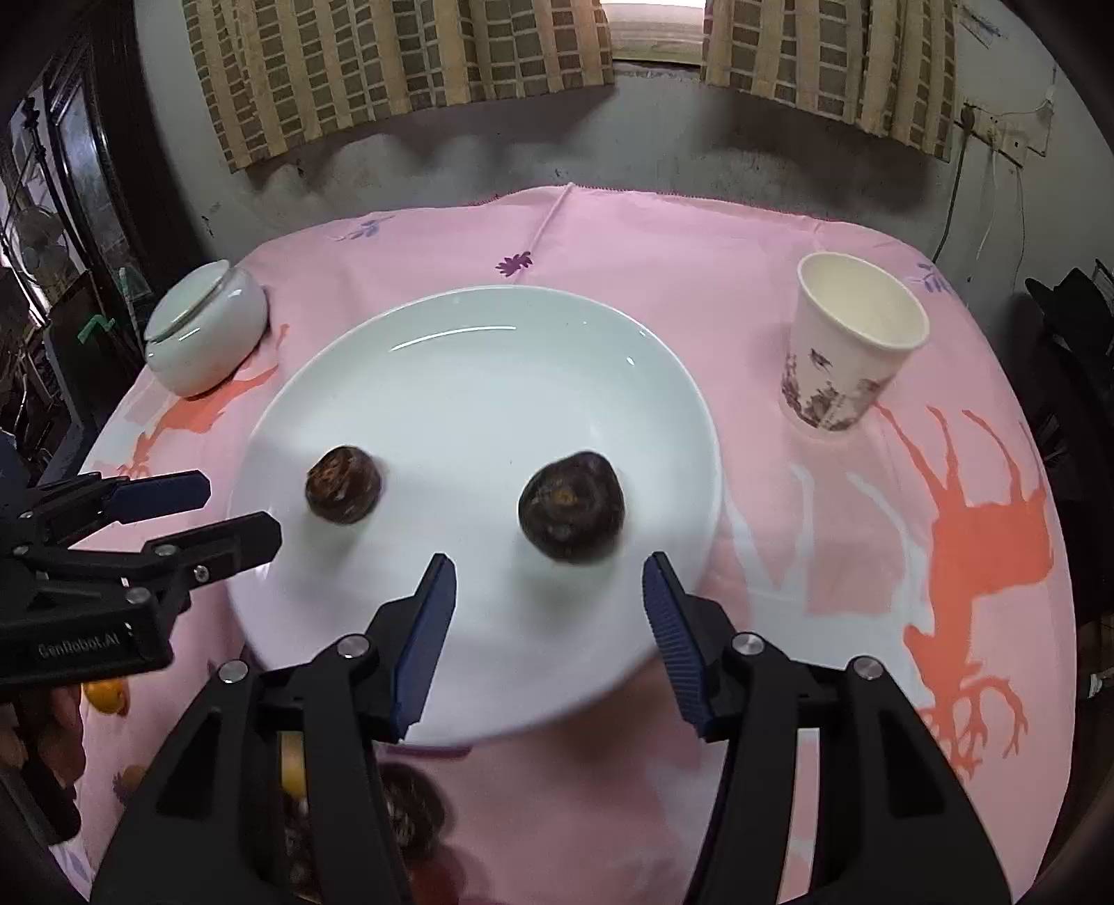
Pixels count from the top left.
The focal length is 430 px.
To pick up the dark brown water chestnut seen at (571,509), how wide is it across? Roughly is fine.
About 4 cm

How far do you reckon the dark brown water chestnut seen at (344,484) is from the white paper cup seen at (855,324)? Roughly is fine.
About 28 cm

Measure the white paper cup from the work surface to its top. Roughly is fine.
About 8 cm

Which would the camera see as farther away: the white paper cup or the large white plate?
The large white plate

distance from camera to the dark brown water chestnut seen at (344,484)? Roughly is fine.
About 19 cm

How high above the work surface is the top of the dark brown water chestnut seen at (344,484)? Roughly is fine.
About 2 cm

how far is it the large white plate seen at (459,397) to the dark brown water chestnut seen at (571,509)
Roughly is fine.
About 11 cm

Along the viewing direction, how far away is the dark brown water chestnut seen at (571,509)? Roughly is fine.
About 17 cm

